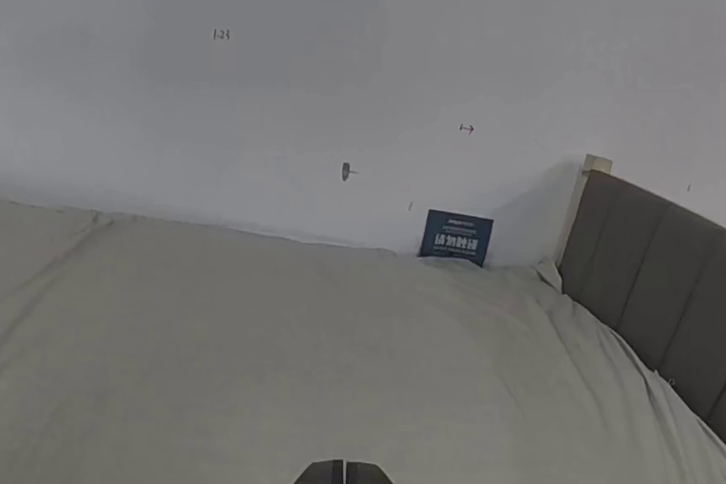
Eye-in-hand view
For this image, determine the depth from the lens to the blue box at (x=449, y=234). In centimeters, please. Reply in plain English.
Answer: Its depth is about 120.7 centimeters.
